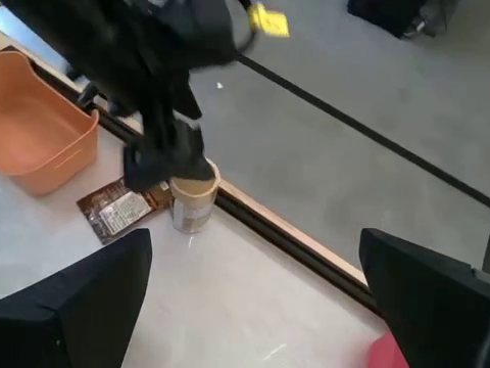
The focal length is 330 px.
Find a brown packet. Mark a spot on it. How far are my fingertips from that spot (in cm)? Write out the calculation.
Where the fingertips would meet: at (259, 241), depth ~ 10.9 cm
Brown packet: at (113, 208), depth ~ 46.4 cm
Ahead = object depth - fingertip depth = 46.4 - 10.9 = 35.5 cm
Right of the fingertips ~ -16.9 cm
Down from the fingertips ~ 1.4 cm
Total distance = sqrt(ahead**2 + right**2 + down**2) = sqrt(35.5**2 + (-16.9)**2 + 1.4**2) = 39.3 cm
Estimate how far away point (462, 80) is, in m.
2.24
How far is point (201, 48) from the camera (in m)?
0.23
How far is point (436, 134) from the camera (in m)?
1.92
